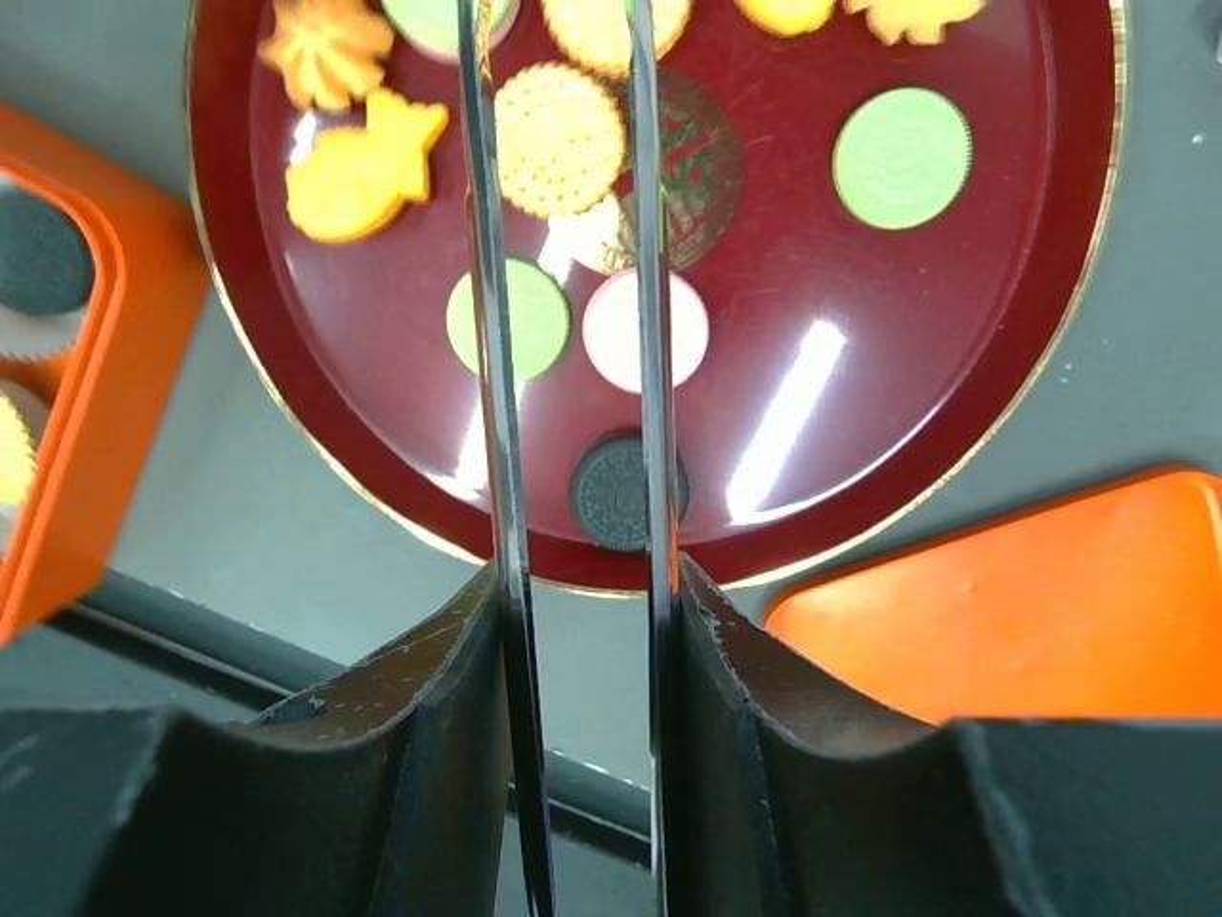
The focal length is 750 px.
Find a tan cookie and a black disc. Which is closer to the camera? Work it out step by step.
Tan cookie: at (562, 138), depth ≈ 24.9 cm
Black disc: at (608, 495), depth ≈ 28.3 cm
Compare the depths: 24.9 < 28.3
Answer: tan cookie
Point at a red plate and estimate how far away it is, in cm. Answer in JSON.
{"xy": [927, 323], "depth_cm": 27.1}
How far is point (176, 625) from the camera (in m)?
0.338
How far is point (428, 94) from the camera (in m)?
0.256
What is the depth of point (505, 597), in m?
0.118
